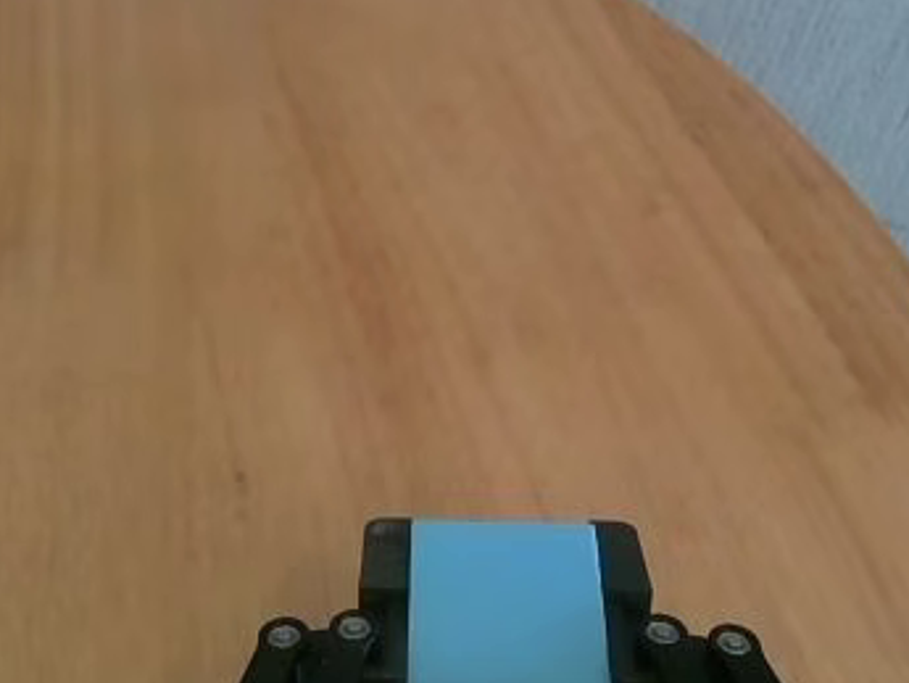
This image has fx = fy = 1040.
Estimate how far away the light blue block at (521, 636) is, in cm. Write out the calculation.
Actual size ~ 2.7 cm
Opposite edges: (409, 636), (604, 636)
Size in pixels = 604 - 409 = 195 px
Distance = focal length * actual size / size in pixels = 1040 * 2.7 / 195 = 14.4 cm
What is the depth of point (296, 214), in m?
0.262
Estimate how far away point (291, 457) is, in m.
0.210
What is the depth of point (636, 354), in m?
0.238
